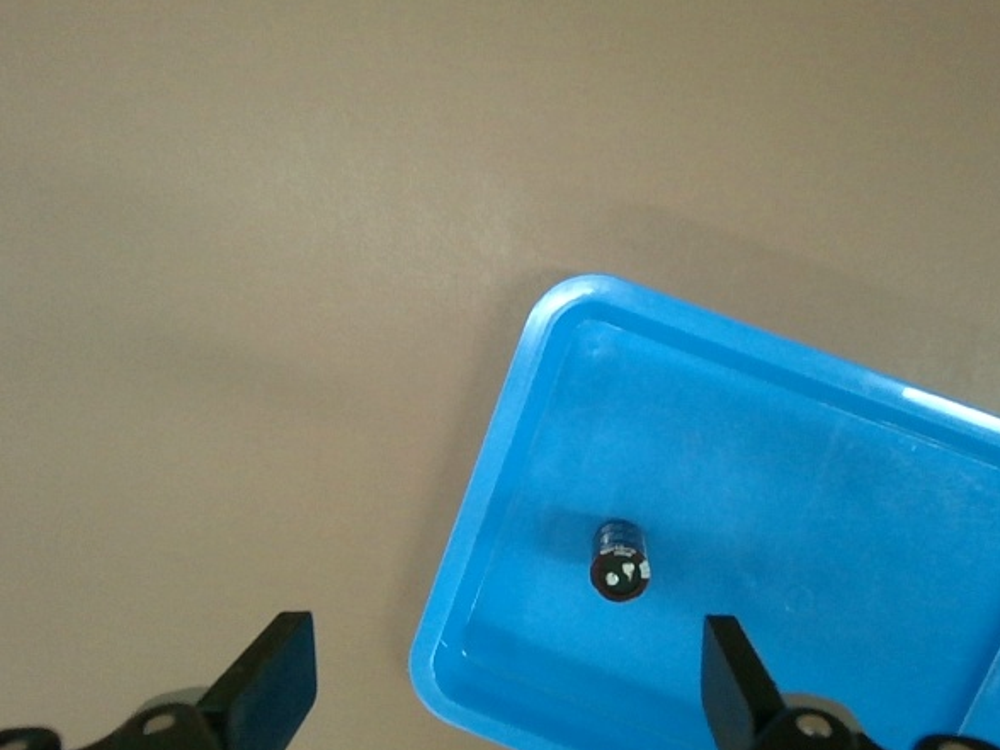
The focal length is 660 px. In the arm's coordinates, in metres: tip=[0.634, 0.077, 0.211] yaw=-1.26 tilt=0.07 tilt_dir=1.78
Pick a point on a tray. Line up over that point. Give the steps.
Tray: at (817, 499)
Going straight down, the gripper lands at: (560, 480)
Gap right in the picture ≈ 0.143 m
Gap up in the picture ≈ -0.012 m
Picture right, in the arm's axes = (cos(yaw), sin(yaw)) = (cos(-1.26), sin(-1.26)) = (0.306, -0.952)
Picture up, in the arm's axes = (-sin(yaw), cos(yaw)) = (0.952, 0.306)
Move = gap right × picture right + gap up × picture up = 0.143 × (0.306, -0.952) + (-0.012) × (0.952, 0.306) = (0.032, -0.140) m
Goal = tip + move = (0.634, 0.077) + (0.032, -0.140) = (0.666, -0.063) m
Distance to move = √(0.032² + (-0.140)²) = 0.144 m
Lined up before moving (within 0.02 m)? 0.144 ≥ 0.02, so no
